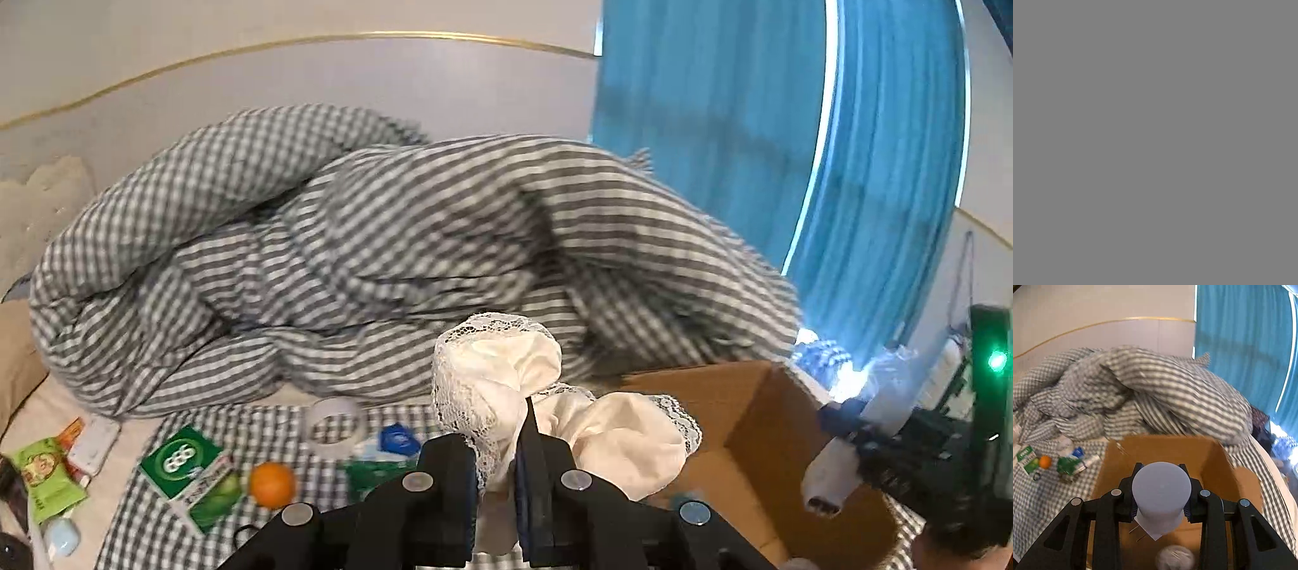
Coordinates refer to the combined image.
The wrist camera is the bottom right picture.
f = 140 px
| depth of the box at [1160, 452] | 32.1 cm |
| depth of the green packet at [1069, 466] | 38.3 cm |
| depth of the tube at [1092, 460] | 41.8 cm |
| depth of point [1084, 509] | 6.2 cm |
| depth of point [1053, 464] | 40.7 cm |
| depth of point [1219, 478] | 25.5 cm |
